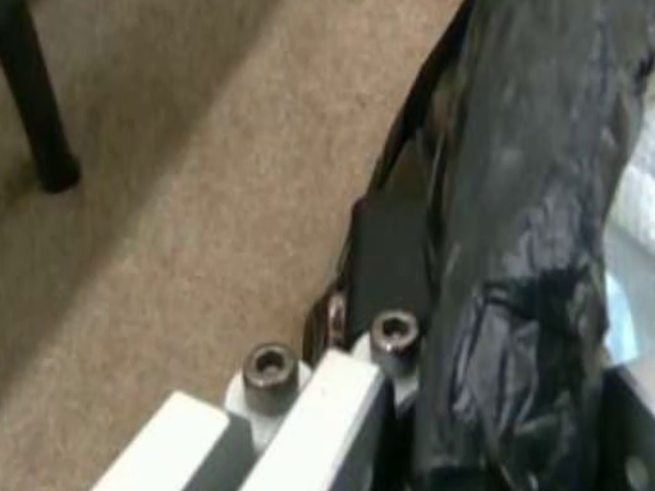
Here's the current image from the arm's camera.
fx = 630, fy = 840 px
Query: Is the distance from the camera to the point at [271, 322] smaller than the distance from the camera to the point at [550, 430]? Return JSON.
Result: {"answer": false}
Query: Determine the distance from the point at [269, 49] to the point at [4, 97]. Measure in centimeters. Round it. Return JSON.
Result: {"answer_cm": 21}
Query: Is the point at [140, 278] farther from the camera than the point at [269, 49], or is it the other way around? Return JSON.
Result: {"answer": "point at [269, 49]"}
